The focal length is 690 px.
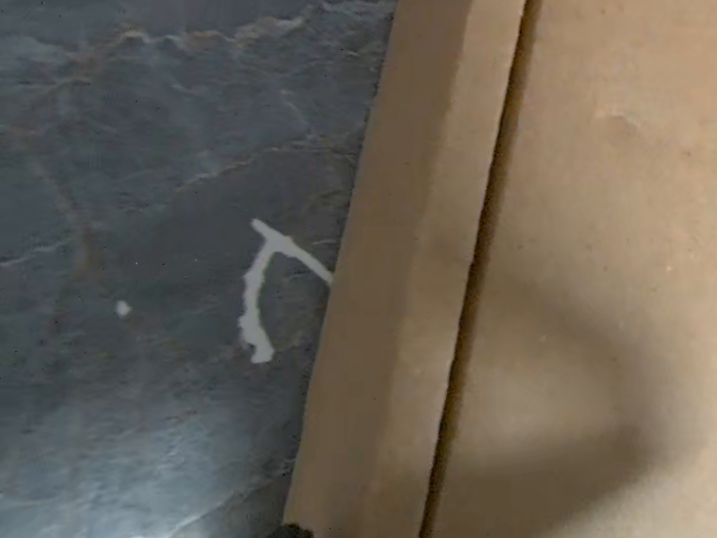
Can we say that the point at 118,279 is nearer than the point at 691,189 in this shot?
No

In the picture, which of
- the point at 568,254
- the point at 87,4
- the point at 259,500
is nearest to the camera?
the point at 568,254

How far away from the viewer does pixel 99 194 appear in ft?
0.41

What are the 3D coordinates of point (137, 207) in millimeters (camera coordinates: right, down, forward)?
(-35, -11, 128)

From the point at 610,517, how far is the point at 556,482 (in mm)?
11

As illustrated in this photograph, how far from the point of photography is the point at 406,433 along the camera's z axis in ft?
0.29

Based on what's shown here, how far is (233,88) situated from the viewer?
0.13 m

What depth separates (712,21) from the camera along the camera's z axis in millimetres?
94

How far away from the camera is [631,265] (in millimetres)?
94

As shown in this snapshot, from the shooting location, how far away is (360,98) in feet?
0.44

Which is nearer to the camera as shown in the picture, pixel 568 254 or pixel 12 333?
pixel 568 254

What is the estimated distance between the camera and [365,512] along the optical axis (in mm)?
89

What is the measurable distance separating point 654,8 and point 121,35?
0.09 m

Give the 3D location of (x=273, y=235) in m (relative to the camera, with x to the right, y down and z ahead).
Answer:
(-0.014, -0.006, 0.135)

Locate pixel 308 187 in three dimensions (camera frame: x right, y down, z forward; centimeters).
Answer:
(-0.8, -1.5, 13.5)

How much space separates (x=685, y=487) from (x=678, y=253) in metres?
0.03

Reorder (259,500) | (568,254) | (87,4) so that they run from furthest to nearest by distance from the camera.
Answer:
(259,500) → (87,4) → (568,254)

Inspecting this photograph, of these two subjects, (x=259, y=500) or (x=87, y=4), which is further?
(x=259, y=500)

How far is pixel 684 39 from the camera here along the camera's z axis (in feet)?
0.30

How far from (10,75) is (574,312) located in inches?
3.64

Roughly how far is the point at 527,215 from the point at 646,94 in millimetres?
26

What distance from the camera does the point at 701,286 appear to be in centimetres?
9.8
